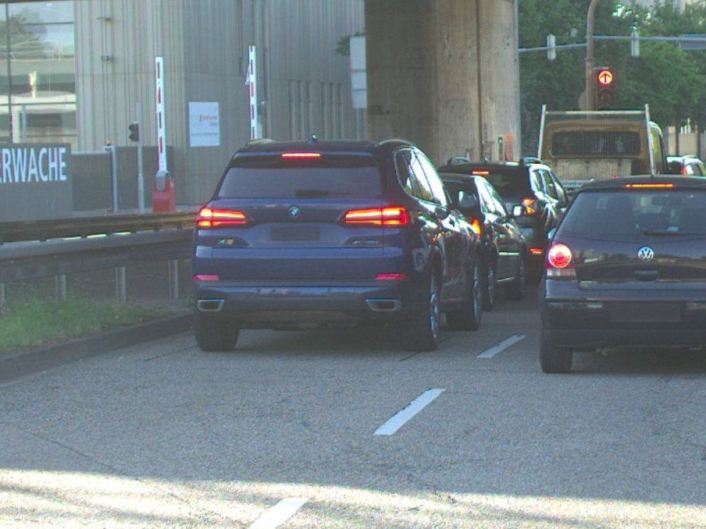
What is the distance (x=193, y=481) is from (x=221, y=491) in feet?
1.26

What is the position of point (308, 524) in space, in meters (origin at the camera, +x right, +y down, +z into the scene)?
(-0.18, 1.08, 11.16)

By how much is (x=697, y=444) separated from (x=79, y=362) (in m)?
7.22

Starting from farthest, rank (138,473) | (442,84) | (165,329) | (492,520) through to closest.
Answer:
(442,84) → (165,329) → (138,473) → (492,520)

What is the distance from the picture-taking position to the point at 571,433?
15.0 meters

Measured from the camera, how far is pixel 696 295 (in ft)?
61.7

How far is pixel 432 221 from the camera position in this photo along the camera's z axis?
21343 mm

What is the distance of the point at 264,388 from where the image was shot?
1792 centimetres

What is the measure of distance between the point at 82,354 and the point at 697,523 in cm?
1035

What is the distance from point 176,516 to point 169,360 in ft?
29.7

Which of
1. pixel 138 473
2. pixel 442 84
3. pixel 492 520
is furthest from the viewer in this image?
pixel 442 84

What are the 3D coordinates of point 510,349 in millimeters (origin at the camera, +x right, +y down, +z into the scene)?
(1262, 676, 21467)

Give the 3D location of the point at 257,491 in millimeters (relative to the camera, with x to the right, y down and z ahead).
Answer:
(-436, 1034, 12274)

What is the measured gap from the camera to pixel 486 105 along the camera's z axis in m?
47.6

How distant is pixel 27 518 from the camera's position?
449 inches

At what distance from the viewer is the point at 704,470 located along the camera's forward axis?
515 inches

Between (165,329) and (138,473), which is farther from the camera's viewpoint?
(165,329)

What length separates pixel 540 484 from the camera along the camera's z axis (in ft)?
41.3

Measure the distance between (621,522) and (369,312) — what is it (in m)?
10.1

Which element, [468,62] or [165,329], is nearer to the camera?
[165,329]

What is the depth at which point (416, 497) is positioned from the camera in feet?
39.8

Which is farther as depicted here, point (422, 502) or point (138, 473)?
point (138, 473)

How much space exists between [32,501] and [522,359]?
8688mm
